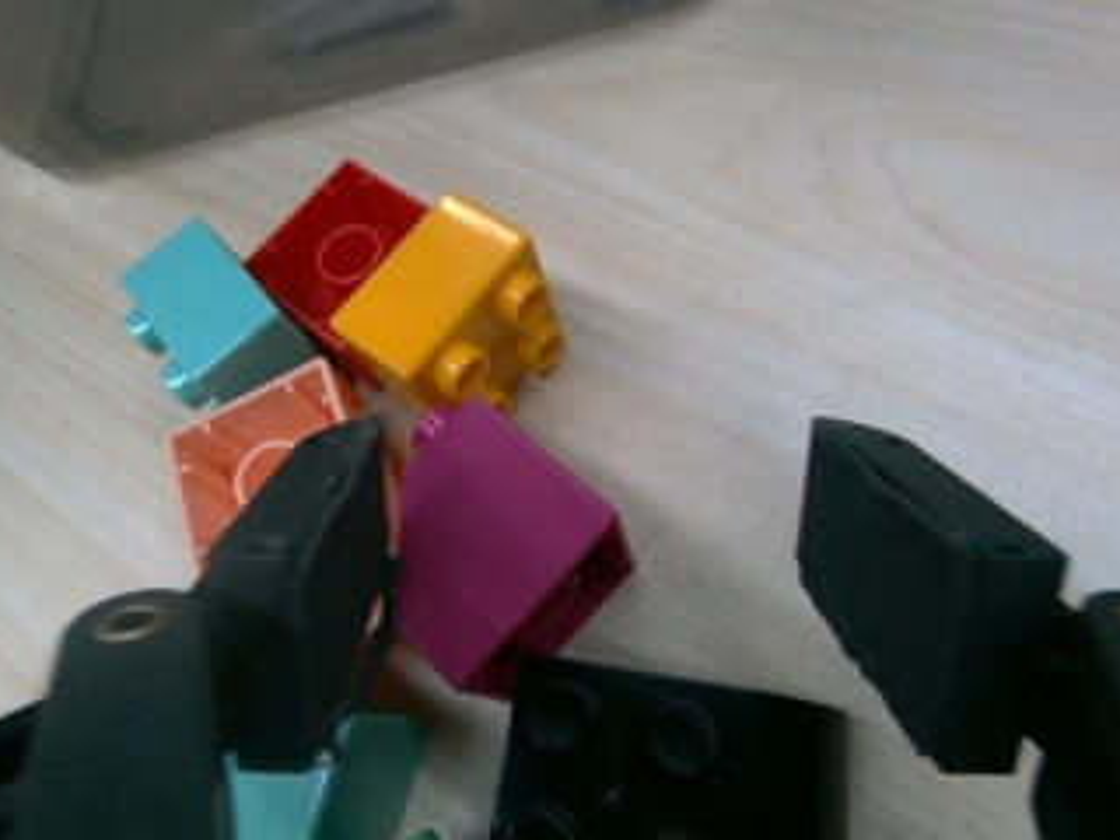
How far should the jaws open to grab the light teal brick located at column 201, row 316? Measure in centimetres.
Approximately 2.0 cm.
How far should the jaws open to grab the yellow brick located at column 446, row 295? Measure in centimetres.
Approximately 3.3 cm.
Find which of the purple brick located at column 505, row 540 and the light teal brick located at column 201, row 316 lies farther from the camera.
The light teal brick is further away.
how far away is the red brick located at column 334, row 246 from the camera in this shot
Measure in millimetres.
Estimated at 146 mm.
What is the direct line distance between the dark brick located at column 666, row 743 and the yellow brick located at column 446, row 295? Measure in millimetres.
I'd say 74 mm.
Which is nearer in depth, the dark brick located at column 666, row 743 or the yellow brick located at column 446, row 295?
Closer: the dark brick
